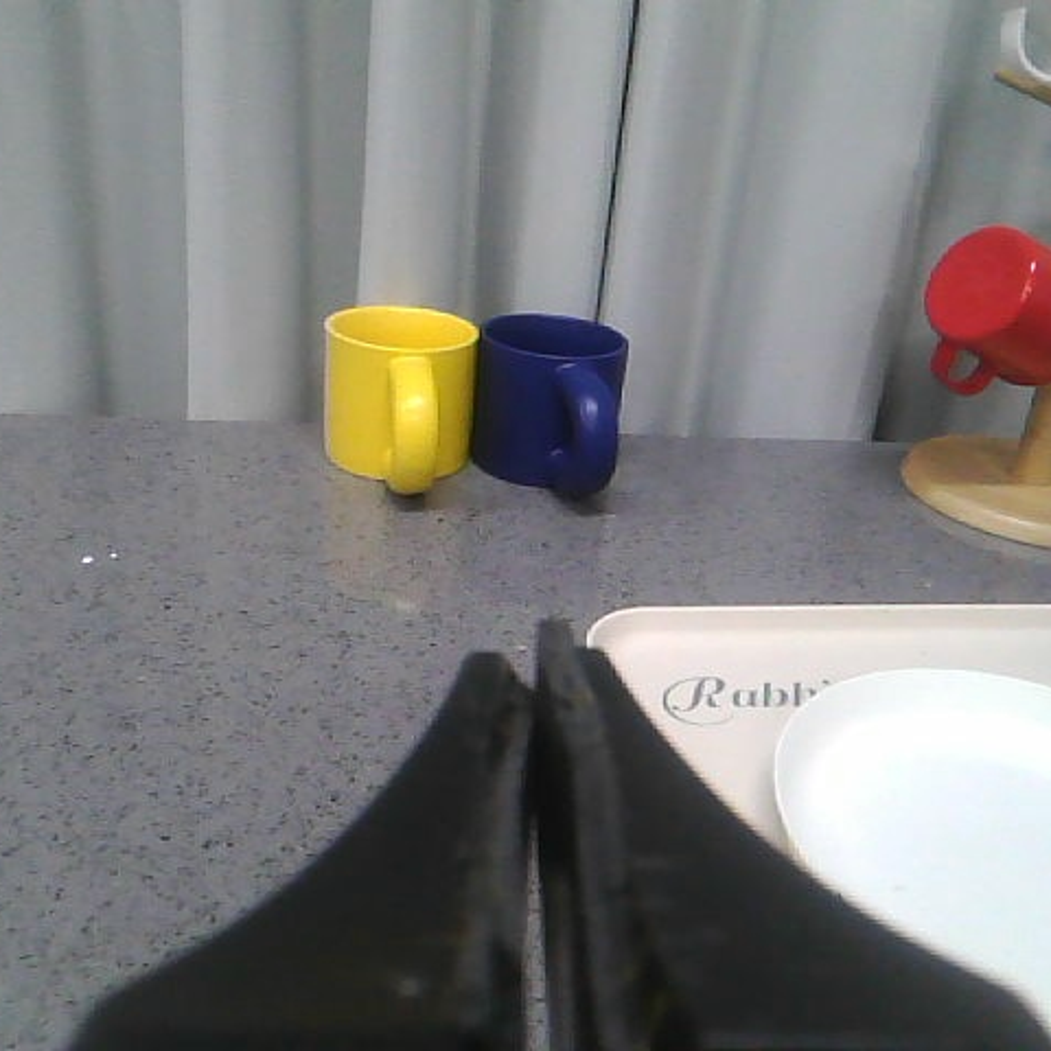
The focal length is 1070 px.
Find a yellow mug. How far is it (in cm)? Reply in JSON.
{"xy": [399, 382], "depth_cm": 57.0}
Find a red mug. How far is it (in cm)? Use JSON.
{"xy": [1012, 301], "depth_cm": 55.6}
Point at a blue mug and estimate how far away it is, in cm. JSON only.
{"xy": [550, 373], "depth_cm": 59.0}
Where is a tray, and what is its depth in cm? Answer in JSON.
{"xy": [719, 677], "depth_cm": 45.7}
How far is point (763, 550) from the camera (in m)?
0.58
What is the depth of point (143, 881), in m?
0.33
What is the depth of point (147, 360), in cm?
67.7
